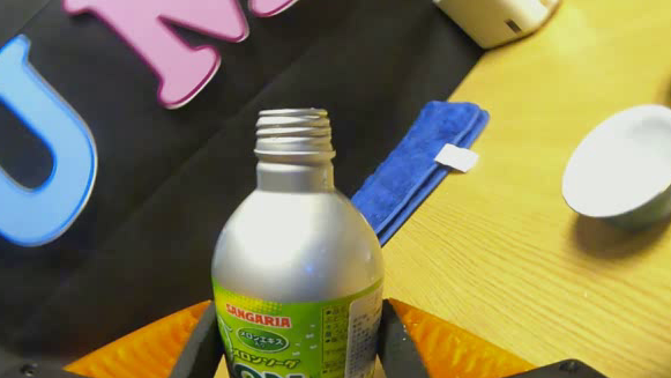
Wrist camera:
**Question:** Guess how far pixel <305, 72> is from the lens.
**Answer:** I'd estimate 0.581 meters.

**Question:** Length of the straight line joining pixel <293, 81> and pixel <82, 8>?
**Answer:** It comes to 0.390 meters.

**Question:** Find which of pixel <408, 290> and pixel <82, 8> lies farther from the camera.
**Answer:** Pixel <82, 8> is the farther one.

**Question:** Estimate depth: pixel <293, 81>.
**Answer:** Its depth is about 0.577 meters.

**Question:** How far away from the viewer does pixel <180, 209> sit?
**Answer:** It's 0.556 meters away.

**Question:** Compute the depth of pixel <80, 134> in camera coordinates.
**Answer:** 0.474 meters.

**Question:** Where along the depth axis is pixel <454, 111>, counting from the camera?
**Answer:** I'd estimate 0.509 meters.

